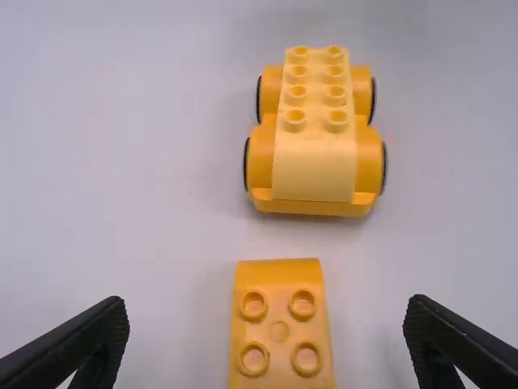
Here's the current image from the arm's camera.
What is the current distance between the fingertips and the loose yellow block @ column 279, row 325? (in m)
0.010

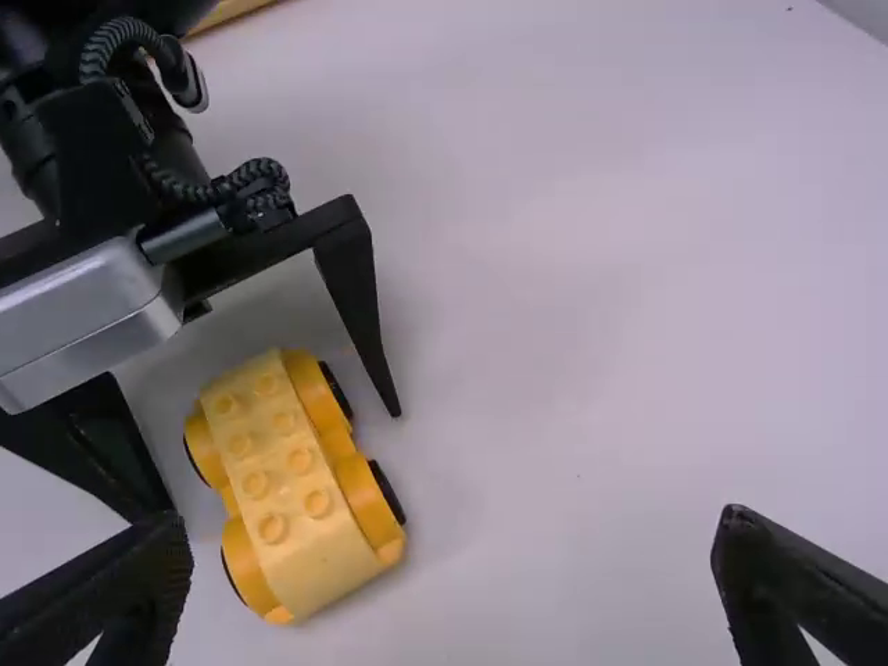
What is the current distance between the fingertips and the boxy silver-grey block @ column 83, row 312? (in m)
0.094

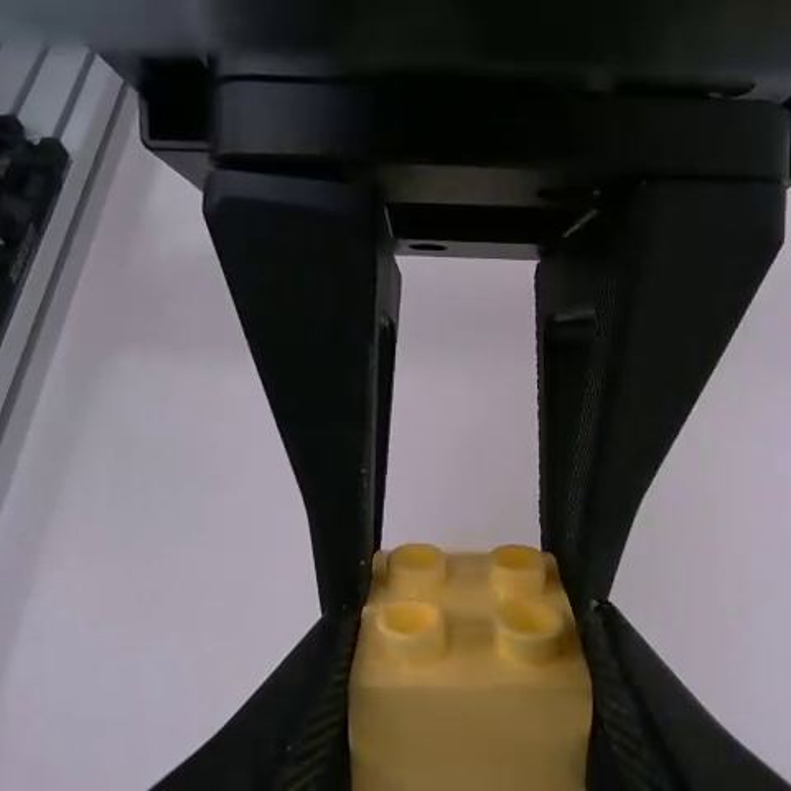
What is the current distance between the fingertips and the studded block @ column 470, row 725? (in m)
0.015

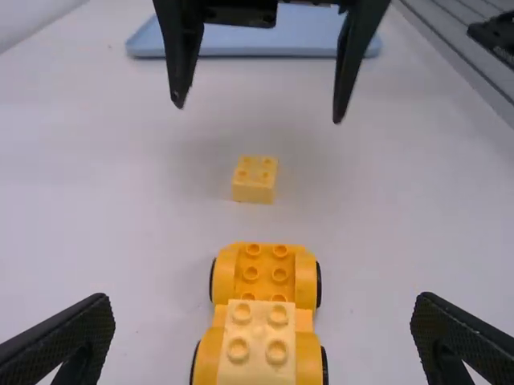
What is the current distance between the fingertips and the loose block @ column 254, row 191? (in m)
0.151

